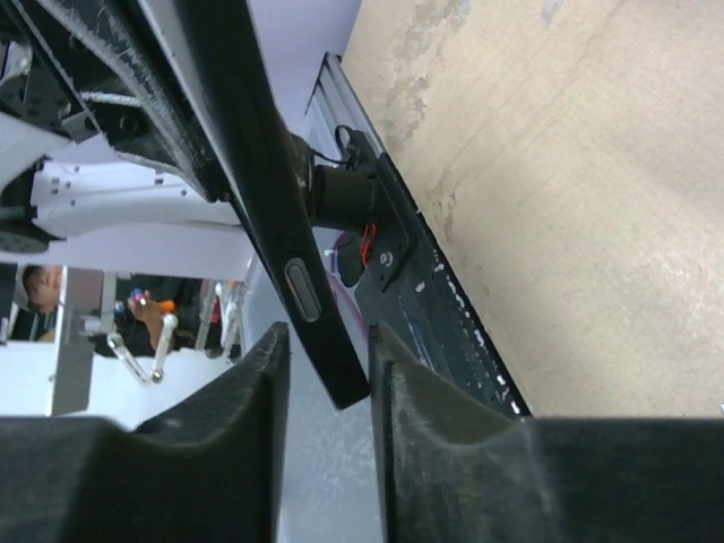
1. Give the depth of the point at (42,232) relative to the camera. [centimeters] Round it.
about 45 cm
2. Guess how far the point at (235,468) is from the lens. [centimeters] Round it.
about 6 cm
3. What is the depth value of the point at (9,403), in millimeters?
about 2501 mm
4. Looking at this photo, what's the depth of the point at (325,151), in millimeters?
about 668 mm
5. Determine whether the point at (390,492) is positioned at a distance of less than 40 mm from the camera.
no
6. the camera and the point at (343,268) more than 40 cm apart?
yes
